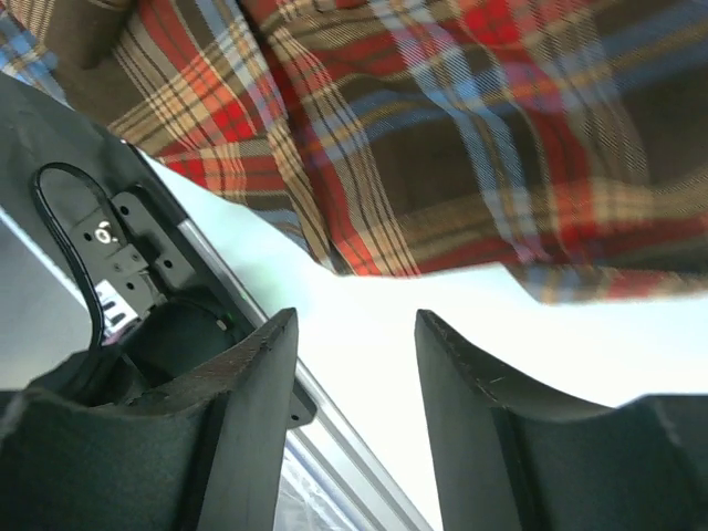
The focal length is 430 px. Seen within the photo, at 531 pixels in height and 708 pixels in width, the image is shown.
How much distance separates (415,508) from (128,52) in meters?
0.390

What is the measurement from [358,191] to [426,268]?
0.056 metres

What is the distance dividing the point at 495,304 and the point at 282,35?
184 millimetres

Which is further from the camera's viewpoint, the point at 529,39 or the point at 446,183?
the point at 446,183

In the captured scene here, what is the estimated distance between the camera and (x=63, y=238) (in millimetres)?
278

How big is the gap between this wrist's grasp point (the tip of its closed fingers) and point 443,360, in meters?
0.053

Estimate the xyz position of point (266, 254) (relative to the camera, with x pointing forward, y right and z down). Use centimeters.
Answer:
(26.7, -5.5, -0.4)

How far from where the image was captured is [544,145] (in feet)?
0.621

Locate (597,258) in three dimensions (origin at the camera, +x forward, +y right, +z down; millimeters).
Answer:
(208, 119, -1)

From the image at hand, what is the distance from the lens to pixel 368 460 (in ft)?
1.101

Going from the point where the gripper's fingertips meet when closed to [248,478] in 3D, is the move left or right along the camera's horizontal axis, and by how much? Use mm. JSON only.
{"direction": "left", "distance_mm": 20}

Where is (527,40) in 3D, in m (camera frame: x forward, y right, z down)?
(0.170, 0.069, -0.088)

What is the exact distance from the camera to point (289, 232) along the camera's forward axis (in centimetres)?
23.4

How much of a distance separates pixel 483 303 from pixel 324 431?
0.526 ft

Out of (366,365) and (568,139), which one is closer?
(568,139)

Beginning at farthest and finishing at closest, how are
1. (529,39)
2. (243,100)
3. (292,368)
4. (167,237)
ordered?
1. (167,237)
2. (243,100)
3. (529,39)
4. (292,368)

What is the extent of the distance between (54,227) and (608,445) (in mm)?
326

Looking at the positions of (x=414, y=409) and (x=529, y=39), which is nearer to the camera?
(x=529, y=39)

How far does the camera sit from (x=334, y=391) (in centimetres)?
30.3

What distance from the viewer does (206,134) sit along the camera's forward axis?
223mm

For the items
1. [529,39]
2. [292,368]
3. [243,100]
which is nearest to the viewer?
[292,368]

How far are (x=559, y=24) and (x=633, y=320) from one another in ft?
0.555

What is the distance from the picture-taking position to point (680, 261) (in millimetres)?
194

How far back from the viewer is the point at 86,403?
0.579 feet

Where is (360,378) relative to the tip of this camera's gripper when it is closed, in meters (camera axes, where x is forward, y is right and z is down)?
(0.144, 0.005, 0.064)

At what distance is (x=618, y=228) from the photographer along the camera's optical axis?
0.659ft

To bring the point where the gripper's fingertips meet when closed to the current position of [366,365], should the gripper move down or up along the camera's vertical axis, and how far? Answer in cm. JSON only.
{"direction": "down", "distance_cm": 5.3}
